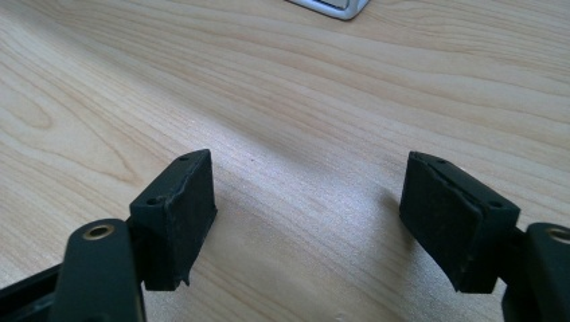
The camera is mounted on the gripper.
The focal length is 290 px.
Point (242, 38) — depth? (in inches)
5.8 inches
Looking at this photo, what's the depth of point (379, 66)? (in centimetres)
13.9 centimetres
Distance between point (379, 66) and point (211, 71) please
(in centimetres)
7.9 centimetres
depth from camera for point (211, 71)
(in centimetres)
13.6 centimetres
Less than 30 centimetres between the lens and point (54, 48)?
yes
